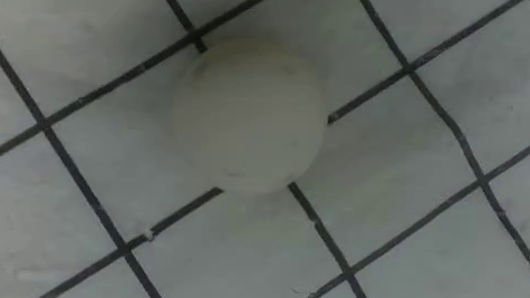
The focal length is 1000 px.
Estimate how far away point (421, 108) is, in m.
0.287
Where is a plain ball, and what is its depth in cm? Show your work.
Pixel: (250, 113)
Edges: (173, 117), (326, 117)
Size in pixels = 326 - 173 = 153 px
Actual size ≈ 4.0 cm
Distance from the camera = focal length · actual size / size in pixels = 1000 · 4.0 / 153 = 26.1 cm
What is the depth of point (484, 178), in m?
0.288
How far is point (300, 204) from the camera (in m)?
0.279
